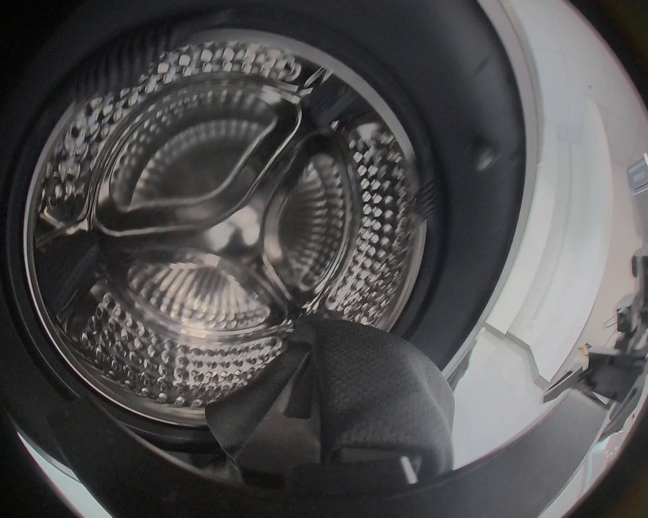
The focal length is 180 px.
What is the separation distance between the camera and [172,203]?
0.203 metres
